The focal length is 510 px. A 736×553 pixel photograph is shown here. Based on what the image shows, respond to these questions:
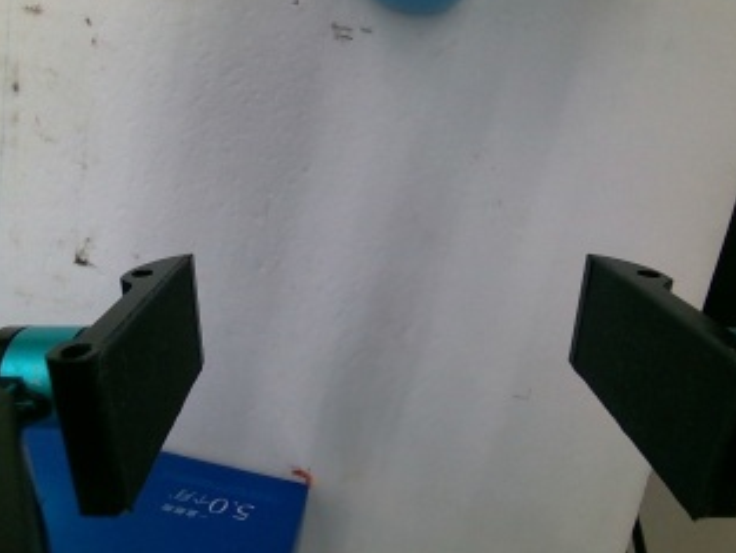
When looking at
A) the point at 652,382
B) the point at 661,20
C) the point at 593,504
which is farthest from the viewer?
the point at 593,504

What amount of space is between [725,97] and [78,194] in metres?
0.259

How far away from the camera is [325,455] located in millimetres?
225

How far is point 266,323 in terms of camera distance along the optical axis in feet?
0.708

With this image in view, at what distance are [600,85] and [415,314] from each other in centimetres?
11.3

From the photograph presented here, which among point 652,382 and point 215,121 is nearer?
point 652,382

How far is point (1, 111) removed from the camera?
8.07 inches

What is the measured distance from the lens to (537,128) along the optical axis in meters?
0.201

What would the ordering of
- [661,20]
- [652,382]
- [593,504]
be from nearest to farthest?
[652,382] → [661,20] → [593,504]

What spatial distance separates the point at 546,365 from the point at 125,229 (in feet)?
0.610

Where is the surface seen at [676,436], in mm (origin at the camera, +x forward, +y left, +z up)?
(79, -47, -24)

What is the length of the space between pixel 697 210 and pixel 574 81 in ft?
0.229

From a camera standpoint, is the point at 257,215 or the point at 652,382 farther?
the point at 257,215

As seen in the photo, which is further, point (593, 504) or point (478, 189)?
point (593, 504)

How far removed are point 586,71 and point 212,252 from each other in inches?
6.45

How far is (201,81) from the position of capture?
0.659ft

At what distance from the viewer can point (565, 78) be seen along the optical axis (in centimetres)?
19.8

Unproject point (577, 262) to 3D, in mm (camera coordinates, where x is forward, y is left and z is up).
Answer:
(209, -84, 6)

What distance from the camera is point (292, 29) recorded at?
19.7cm

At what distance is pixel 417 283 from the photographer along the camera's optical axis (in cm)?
21.1

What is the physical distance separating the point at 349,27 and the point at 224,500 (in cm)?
19.4

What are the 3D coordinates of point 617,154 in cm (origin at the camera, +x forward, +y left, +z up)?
(20.2, -9.6, 4.7)

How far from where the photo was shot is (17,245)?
8.41 inches
